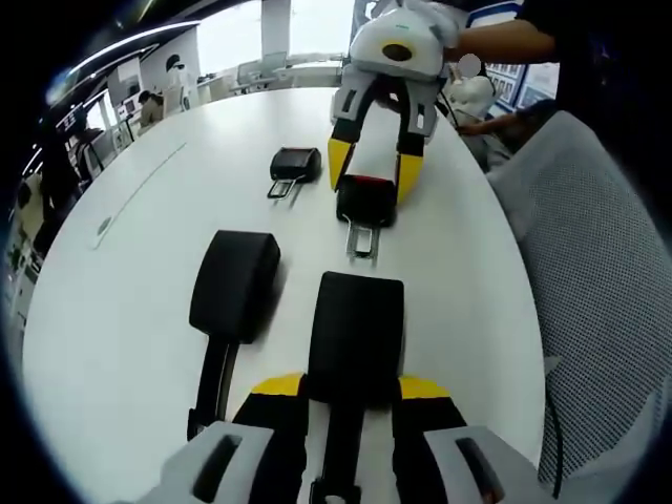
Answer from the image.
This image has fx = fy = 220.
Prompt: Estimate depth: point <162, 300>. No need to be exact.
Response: Maybe 14 centimetres.

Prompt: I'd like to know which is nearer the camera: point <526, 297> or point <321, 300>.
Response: Point <321, 300> is closer.

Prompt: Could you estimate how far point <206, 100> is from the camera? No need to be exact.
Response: Somewhere near 255 centimetres.

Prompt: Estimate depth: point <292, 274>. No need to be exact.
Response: The camera is 16 centimetres from point <292, 274>.

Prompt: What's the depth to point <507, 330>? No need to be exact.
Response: Point <507, 330> sits about 14 centimetres away.

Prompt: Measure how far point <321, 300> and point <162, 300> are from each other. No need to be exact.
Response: Estimated: 14 centimetres.

